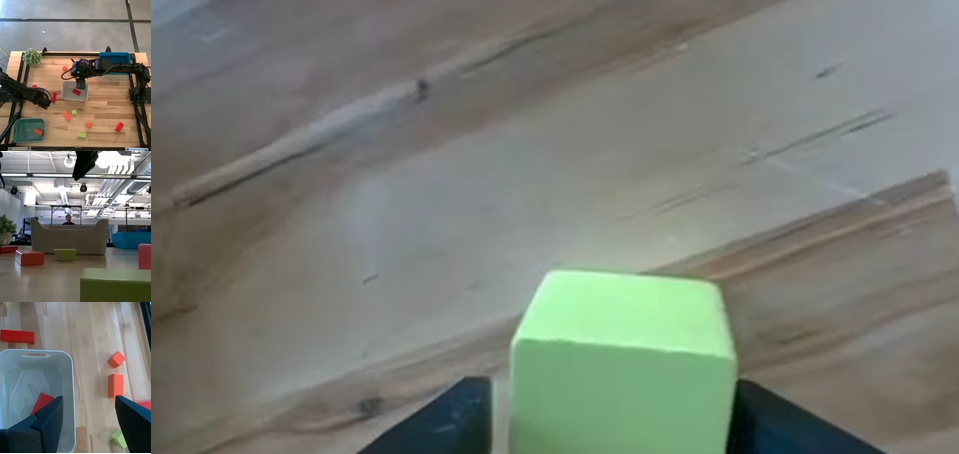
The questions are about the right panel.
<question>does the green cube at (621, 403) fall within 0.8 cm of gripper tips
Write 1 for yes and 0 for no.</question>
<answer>0</answer>
